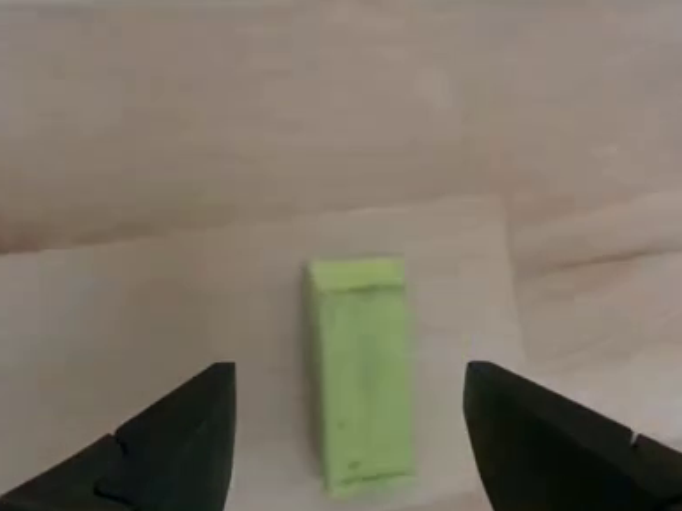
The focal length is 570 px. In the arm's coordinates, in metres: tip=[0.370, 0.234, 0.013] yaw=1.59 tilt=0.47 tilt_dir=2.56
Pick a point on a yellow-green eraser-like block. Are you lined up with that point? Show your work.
Yellow-green eraser-like block: pixel (356, 287)
Spot straight below the gripper: (322, 373)
Offset right in the picture ≈ 0.007 m
Offset up in the picture ≈ 0.019 m
Picture right, in the arm's axes = (cos(yaw), sin(yaw)) = (cos(1.59), sin(1.59)) = (-0.019, 1.000)
Picture up, in the arm's axes = (-sin(yaw), cos(yaw)) = (-1.000, -0.019)
Move = offset right · picture right + offset up · picture up = 0.007 · (-0.019, 1.000) + 0.019 · (-1.000, -0.019) = (-0.019, 0.007) m
Goal = tip + move = (0.370, 0.234) + (-0.019, 0.007) = (0.351, 0.241) m
Length of the move = √((-0.019)² + 0.007²) = 0.02025 m
Lined up (within 0.02 m)? 0.02025 ≥ 0.02, so no
